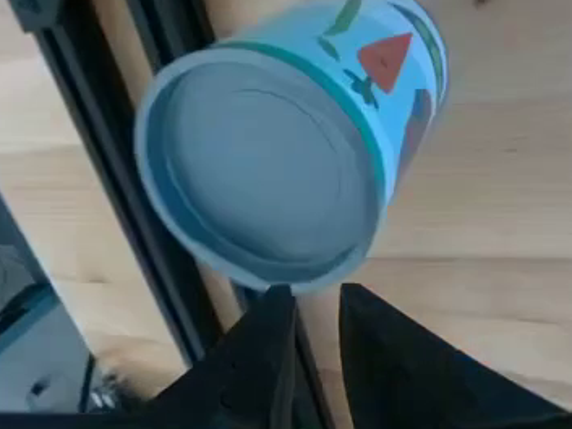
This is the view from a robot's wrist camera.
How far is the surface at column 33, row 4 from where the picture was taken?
0.209 meters
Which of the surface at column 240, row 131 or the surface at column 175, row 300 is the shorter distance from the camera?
the surface at column 240, row 131
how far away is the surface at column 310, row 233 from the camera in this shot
0.133 meters
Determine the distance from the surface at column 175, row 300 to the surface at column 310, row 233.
0.167 meters
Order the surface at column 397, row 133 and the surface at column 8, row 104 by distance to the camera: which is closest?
the surface at column 397, row 133
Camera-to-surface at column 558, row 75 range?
0.162 meters
